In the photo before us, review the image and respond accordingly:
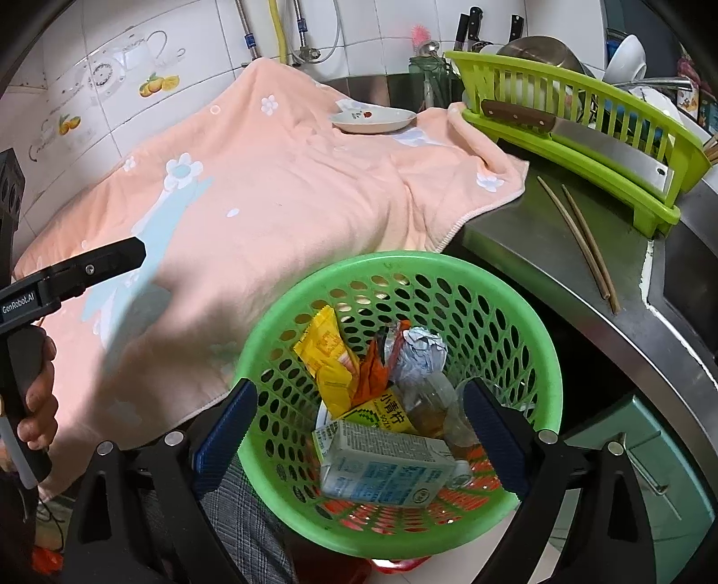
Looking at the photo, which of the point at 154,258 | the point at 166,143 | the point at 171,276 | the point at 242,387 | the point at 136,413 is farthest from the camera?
the point at 166,143

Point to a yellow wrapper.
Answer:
(328, 355)

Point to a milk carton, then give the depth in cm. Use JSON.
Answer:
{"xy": [382, 467], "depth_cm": 19.1}

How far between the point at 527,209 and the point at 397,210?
15.4 centimetres

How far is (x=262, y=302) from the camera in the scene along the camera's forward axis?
25.2 cm

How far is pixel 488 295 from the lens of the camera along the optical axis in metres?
0.244

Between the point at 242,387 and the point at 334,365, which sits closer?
the point at 242,387

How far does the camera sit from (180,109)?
1.373ft

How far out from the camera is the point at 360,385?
0.902 feet

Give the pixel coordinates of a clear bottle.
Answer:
(426, 404)

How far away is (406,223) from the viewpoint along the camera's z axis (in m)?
0.290

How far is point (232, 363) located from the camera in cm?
26.6

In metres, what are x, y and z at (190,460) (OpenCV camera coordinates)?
(-0.049, 0.045, 0.060)

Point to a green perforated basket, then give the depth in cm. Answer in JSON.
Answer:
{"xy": [530, 332], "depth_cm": 20.4}

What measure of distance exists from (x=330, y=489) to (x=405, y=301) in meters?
0.213

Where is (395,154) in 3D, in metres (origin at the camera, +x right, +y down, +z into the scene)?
(0.048, -0.194, 0.317)

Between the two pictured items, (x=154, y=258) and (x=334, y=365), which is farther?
(x=154, y=258)

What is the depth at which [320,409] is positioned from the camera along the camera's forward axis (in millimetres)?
286

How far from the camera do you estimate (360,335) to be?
1.126 ft

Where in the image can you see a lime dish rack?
[584, 121]

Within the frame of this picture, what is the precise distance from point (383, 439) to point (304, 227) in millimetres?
215

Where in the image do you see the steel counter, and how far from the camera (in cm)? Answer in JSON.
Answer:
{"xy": [539, 251], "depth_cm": 21.6}

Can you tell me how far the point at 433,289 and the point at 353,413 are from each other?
0.507 ft
